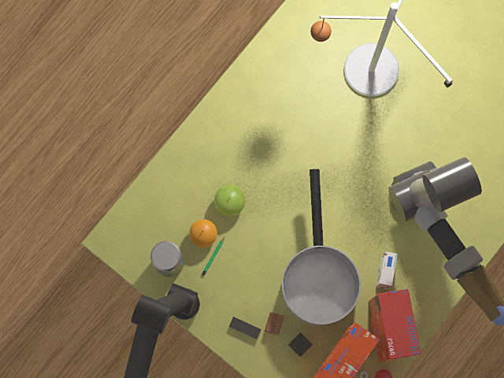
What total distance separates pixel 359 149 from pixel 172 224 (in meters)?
0.46

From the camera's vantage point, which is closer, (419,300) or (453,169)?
(453,169)

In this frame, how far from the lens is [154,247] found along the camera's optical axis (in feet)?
8.12

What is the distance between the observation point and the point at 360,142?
8.664 ft

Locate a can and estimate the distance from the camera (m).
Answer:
[167, 258], 2.470 m

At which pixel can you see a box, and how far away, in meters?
[387,270], 2.508 meters

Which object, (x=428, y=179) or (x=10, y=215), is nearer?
(x=428, y=179)

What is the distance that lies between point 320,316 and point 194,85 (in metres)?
1.12

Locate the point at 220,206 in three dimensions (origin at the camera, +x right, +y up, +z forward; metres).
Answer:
(-0.071, -0.039, 2.560)

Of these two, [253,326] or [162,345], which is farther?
[162,345]

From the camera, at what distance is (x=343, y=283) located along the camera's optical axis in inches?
101.54

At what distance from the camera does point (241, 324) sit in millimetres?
2553

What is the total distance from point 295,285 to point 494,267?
1.00 metres

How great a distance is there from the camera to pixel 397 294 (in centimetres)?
238.1

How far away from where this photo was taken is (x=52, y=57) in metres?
3.48

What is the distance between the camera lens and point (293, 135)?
104.09 inches

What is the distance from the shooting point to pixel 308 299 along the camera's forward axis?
2572mm

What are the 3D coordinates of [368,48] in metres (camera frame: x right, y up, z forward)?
(0.268, 0.324, 2.666)

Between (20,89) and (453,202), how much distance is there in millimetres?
1695
